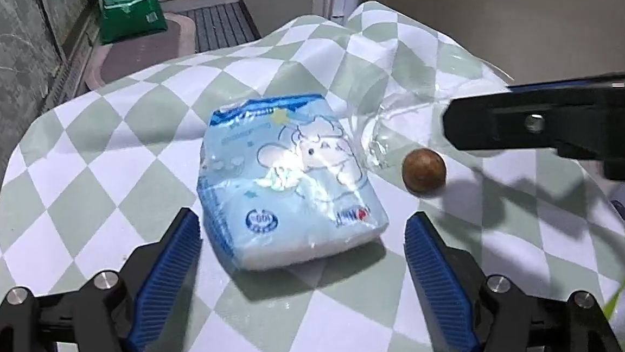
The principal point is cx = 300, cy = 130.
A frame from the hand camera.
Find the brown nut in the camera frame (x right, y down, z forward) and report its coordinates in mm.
(53, 19, 133)
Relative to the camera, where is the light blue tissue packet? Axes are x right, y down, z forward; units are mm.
(-5, 23, 118)
